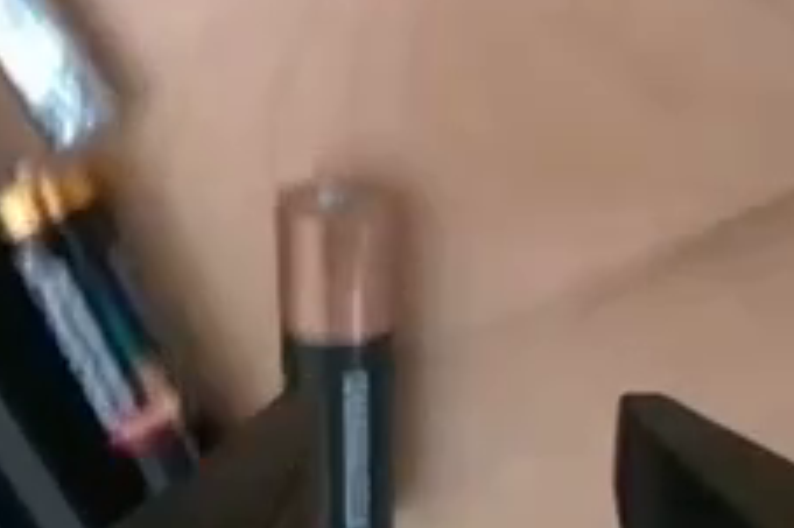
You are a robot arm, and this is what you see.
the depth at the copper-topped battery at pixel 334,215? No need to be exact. roughly 13 cm
